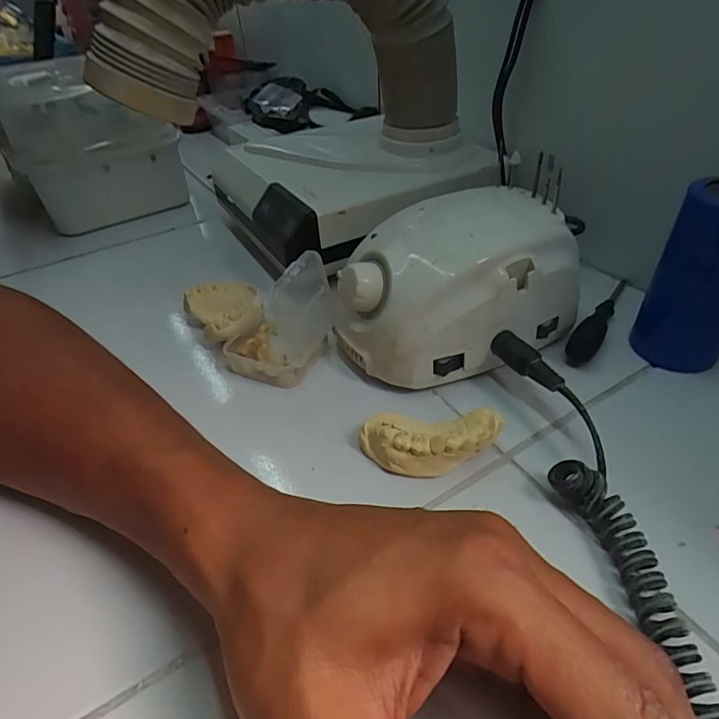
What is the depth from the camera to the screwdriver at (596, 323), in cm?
32.1
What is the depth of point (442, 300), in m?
0.256
